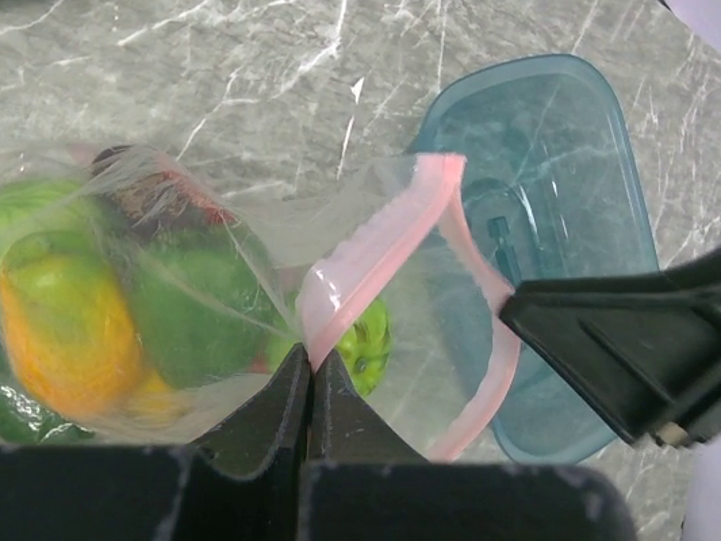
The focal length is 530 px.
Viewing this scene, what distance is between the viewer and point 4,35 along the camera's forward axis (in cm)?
35.3

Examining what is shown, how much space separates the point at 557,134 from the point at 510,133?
70 mm

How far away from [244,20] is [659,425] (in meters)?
0.405

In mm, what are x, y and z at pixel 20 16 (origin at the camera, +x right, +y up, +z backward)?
(-232, 174, -358)

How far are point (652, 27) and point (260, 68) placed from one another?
1.714 feet

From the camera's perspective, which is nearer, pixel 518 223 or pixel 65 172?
pixel 65 172

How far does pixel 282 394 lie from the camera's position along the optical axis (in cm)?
10.3

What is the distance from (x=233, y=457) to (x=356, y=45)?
46.8 cm

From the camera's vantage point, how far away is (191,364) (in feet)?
0.917

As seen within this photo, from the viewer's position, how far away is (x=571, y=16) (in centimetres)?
61.0

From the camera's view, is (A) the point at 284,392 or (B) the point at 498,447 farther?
(B) the point at 498,447

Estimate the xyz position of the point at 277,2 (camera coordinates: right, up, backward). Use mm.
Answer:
(-69, 223, -446)

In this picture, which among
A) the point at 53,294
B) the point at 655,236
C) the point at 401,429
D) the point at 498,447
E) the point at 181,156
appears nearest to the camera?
the point at 53,294

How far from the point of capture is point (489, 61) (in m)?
0.553

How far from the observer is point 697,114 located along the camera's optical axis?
0.721 meters

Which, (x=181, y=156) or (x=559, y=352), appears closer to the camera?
(x=559, y=352)

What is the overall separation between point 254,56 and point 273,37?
0.025m

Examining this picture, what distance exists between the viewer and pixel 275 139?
1.451 feet

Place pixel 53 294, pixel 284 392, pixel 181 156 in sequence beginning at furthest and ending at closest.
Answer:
pixel 181 156, pixel 53 294, pixel 284 392

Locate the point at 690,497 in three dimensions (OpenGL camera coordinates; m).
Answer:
(0.464, -0.319, -0.740)

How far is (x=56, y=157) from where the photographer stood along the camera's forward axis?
36.3 centimetres

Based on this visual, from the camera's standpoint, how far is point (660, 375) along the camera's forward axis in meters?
0.217
